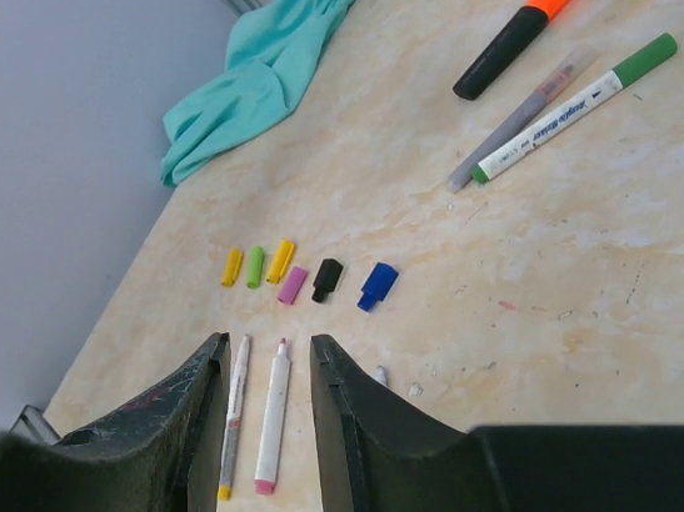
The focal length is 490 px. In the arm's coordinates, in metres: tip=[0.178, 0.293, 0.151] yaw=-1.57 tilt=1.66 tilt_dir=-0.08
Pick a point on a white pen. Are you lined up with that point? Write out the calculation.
White pen: at (240, 367)
Going straight down, the gripper lands at: (477, 501)
Offset right in the image ≈ -0.146 m
Offset up in the image ≈ 0.143 m
Image right, in the arm's axes = (cos(yaw), sin(yaw)) = (cos(-1.57), sin(-1.57)) = (0.001, -1.000)
Image up, in the arm's axes = (-sin(yaw), cos(yaw)) = (1.000, 0.001)
Move = offset right × image right + offset up × image up = -0.146 × (0.001, -1.000) + 0.143 × (1.000, 0.001) = (0.143, 0.146) m
Goal = tip + move = (0.178, 0.293) + (0.143, 0.146) = (0.321, 0.439) m
Length of the move = √(0.143² + 0.146²) = 0.204 m
Lined up (within 0.02 m)? 0.204 ≥ 0.02, so no
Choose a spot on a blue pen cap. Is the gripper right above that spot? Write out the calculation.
Blue pen cap: at (382, 279)
Going straight down, the gripper lands at: (477, 501)
Offset right in the image ≈ -0.013 m
Offset up in the image ≈ 0.145 m
Image right, in the arm's axes = (cos(yaw), sin(yaw)) = (cos(-1.57), sin(-1.57)) = (0.001, -1.000)
Image up, in the arm's axes = (-sin(yaw), cos(yaw)) = (1.000, 0.001)
Move = offset right × image right + offset up × image up = -0.013 × (0.001, -1.000) + 0.145 × (1.000, 0.001) = (0.145, 0.013) m
Goal = tip + move = (0.178, 0.293) + (0.145, 0.013) = (0.323, 0.306) m
Length of the move = √(0.145² + 0.013²) = 0.146 m
Lined up (within 0.02 m)? 0.146 ≥ 0.02, so no
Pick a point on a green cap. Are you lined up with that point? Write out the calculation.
Green cap: at (660, 49)
Going straight down, the gripper lands at: (477, 501)
Offset right in the image ≈ 0.180 m
Offset up in the image ≈ 0.191 m
Image right, in the arm's axes = (cos(yaw), sin(yaw)) = (cos(-1.57), sin(-1.57)) = (0.001, -1.000)
Image up, in the arm's axes = (-sin(yaw), cos(yaw)) = (1.000, 0.001)
Move = offset right × image right + offset up × image up = 0.180 × (0.001, -1.000) + 0.191 × (1.000, 0.001) = (0.191, -0.180) m
Goal = tip + move = (0.178, 0.293) + (0.191, -0.180) = (0.369, 0.113) m
Length of the move = √(0.191² + (-0.180)²) = 0.262 m
Lined up (within 0.02 m)? 0.262 ≥ 0.02, so no
